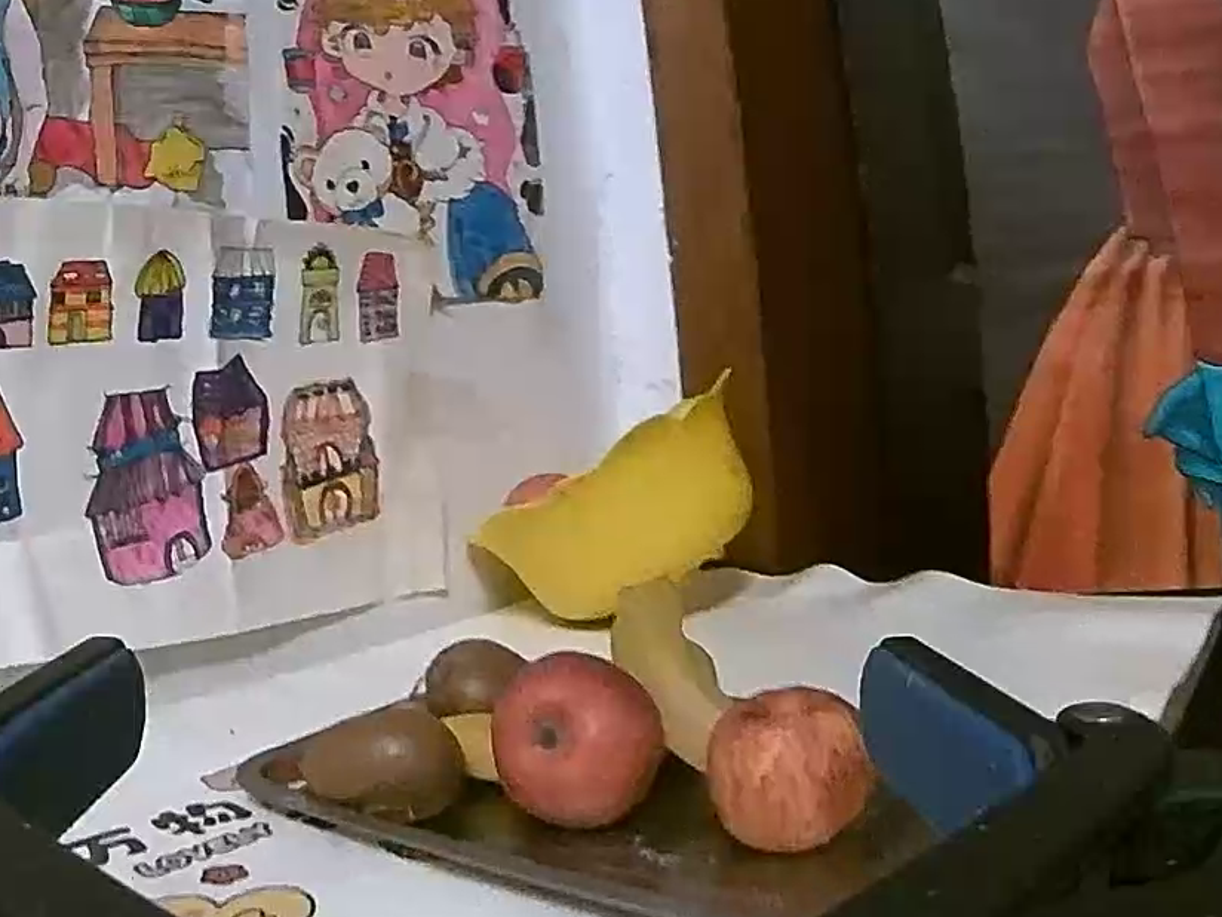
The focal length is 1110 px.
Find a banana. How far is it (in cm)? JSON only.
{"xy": [650, 646], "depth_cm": 47.0}
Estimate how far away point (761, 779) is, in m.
0.363
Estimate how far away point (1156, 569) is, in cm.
90.9
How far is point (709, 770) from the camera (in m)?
0.385
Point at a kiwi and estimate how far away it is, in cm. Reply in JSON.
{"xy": [395, 760], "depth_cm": 42.9}
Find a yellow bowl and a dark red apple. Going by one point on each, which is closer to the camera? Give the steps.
Yellow bowl: pixel (666, 499), depth ≈ 69.7 cm
Dark red apple: pixel (576, 727), depth ≈ 40.8 cm
Compare the depths: 40.8 < 69.7
Closer: dark red apple
